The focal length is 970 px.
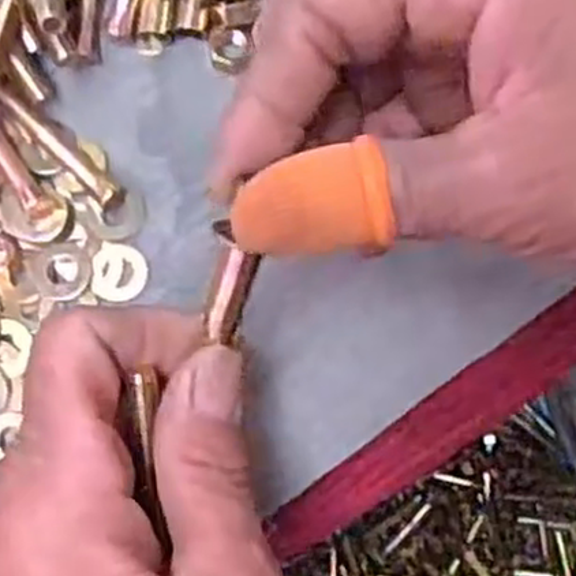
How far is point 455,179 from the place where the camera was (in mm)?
193

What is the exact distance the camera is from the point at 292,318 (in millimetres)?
272

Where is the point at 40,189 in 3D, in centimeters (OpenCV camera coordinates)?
(-7.0, -2.7, 27.4)

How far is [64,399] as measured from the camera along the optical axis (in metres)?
0.205

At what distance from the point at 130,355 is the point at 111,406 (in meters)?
0.017

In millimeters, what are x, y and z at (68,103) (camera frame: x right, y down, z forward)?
(-63, -53, 283)

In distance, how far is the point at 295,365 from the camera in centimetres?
27.3

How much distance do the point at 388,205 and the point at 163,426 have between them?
0.071 m

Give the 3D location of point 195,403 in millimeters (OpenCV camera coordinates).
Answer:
(-21, 26, 219)

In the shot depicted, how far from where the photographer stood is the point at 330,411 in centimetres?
27.2

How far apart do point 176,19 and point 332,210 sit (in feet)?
0.362

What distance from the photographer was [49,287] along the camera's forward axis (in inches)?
10.79

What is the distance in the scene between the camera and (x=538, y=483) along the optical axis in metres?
0.673

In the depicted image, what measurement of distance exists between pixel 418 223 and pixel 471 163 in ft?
0.054

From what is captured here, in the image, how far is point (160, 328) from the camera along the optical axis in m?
0.227

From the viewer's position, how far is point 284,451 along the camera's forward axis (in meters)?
0.271
